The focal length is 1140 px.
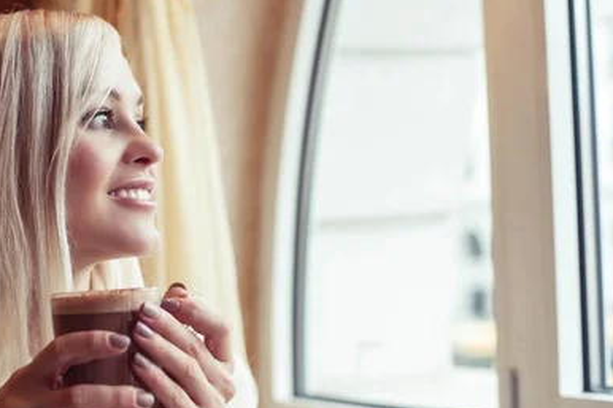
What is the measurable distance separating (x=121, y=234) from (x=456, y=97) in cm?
116

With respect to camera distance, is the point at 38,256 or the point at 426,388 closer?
the point at 38,256

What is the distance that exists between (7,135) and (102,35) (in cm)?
16

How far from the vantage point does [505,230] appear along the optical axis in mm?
1655

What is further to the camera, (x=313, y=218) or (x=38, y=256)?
(x=313, y=218)

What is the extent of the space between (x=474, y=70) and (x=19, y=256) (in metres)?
1.12

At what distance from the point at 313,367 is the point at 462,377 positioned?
1.03ft

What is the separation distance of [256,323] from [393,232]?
0.37 m

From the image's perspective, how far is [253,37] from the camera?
2.32 meters

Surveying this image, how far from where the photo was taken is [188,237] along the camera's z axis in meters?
1.86

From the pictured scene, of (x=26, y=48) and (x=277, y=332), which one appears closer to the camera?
(x=26, y=48)

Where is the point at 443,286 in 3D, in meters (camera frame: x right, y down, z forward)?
(0.30, 0.18, 2.53)

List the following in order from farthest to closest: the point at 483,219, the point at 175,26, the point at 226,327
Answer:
the point at 483,219 > the point at 175,26 > the point at 226,327

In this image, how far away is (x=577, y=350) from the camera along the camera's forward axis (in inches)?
62.3

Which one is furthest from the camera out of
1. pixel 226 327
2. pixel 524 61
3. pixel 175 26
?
pixel 175 26

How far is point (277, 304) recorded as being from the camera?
2.33 meters

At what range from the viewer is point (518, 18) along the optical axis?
1.65 m

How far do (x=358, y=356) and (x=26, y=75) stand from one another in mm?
1264

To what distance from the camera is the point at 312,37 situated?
7.51ft

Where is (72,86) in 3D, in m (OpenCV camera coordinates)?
(-0.27, -0.14, 1.33)

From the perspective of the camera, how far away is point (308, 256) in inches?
93.9

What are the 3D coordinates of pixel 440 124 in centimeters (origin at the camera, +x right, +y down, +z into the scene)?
(28, -17, 242)

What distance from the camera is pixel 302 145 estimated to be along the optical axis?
2355mm
